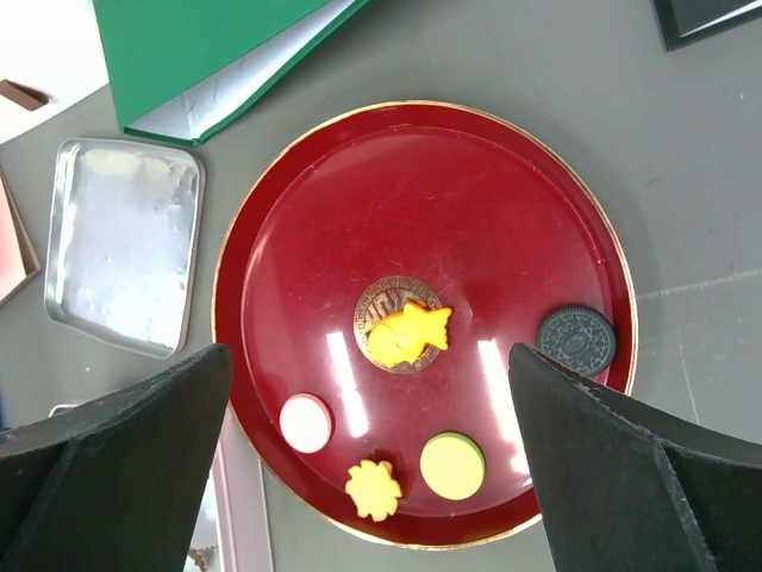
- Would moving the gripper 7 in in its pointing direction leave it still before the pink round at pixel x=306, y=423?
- no
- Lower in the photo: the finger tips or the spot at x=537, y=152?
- the finger tips
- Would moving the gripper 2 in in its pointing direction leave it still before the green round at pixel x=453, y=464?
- no
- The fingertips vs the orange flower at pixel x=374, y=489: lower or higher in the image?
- higher
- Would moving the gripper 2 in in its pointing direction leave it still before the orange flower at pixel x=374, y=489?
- no
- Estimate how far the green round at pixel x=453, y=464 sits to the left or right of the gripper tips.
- 5.3 cm to the right
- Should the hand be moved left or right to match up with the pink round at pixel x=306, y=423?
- left
